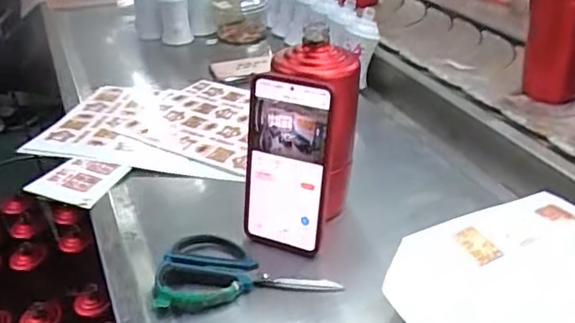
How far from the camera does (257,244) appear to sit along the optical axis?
55.7cm

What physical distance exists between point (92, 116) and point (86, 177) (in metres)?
0.175

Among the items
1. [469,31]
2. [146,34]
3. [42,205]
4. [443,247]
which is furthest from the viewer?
[42,205]

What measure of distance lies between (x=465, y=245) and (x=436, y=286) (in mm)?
60

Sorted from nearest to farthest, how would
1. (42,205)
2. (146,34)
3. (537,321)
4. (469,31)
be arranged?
(537,321) → (469,31) → (146,34) → (42,205)

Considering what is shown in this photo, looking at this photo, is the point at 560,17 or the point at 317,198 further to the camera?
the point at 560,17

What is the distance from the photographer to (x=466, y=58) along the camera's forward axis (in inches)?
39.42

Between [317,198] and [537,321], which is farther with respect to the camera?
[317,198]

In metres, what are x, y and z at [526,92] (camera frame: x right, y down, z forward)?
(0.336, -0.097, 0.768)

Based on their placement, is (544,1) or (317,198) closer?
(317,198)

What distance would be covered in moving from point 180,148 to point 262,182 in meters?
0.220

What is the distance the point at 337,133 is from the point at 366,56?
43.2 centimetres

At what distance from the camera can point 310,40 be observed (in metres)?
0.519

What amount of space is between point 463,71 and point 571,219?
357 millimetres

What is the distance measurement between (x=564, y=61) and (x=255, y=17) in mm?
610

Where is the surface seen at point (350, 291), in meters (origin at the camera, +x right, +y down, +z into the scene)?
(0.057, 0.116, 0.489)

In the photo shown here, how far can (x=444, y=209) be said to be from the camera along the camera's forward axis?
2.047 ft

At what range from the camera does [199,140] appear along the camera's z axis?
726 millimetres

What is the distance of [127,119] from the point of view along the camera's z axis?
0.774 m

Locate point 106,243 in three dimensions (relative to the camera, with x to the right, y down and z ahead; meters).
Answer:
(-0.180, 0.081, 0.546)

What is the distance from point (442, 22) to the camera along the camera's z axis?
1.030 meters

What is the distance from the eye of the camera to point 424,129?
2.723 ft

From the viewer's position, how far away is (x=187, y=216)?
2.097ft
